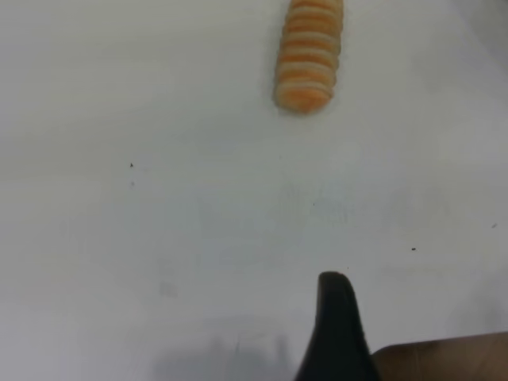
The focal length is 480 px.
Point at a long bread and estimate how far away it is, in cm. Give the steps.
Position in the image: (309, 55)
Edges: (278, 51), (338, 59)
Size in pixels = sqrt((338 - 278)**2 + (59 - 51)**2) = 61 px
Actual size ~ 6.3 cm
Distance from the camera = focal length * actual size / size in pixels = 480 * 6.3 / 61 = 49.6 cm
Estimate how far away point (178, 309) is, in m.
0.47
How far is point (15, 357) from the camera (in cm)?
45.6
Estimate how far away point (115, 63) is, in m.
0.54
